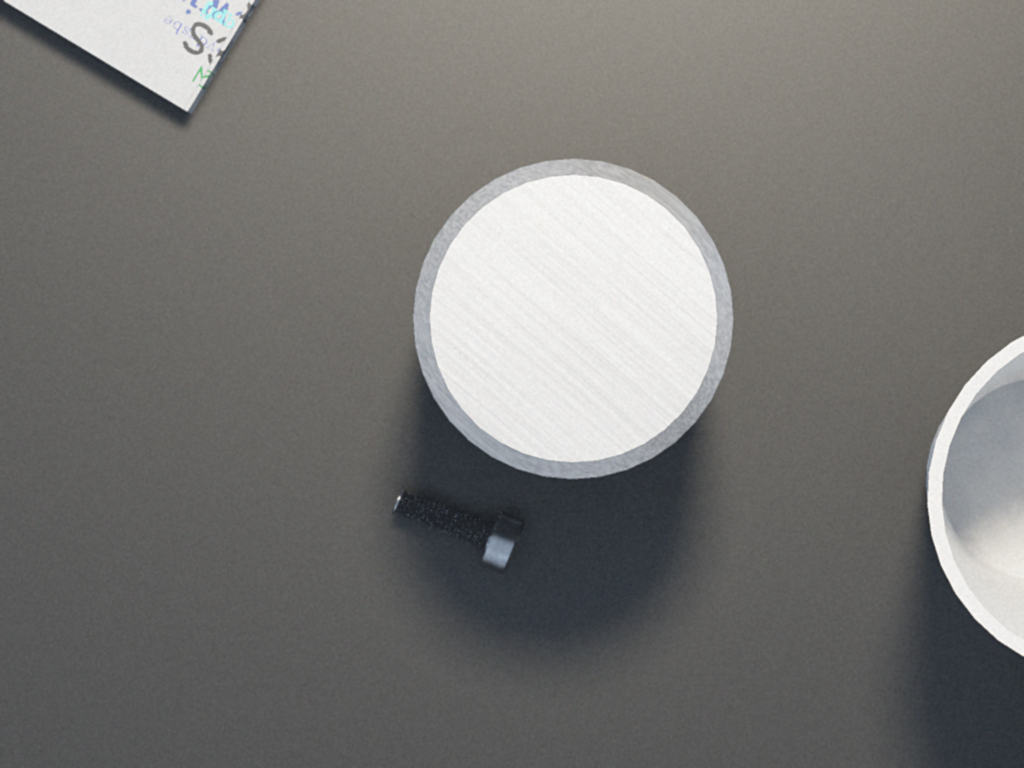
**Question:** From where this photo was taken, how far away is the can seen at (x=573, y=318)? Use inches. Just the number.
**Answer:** 32.7

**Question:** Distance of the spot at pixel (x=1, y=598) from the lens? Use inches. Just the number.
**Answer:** 37.1

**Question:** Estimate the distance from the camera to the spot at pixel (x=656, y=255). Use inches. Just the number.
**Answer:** 32.7

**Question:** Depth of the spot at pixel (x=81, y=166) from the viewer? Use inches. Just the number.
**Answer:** 37.1

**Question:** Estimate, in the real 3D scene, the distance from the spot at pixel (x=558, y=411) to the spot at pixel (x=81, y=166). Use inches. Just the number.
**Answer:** 6.9

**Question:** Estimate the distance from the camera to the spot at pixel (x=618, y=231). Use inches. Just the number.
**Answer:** 32.7

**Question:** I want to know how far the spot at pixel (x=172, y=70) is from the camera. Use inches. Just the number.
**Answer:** 36.6

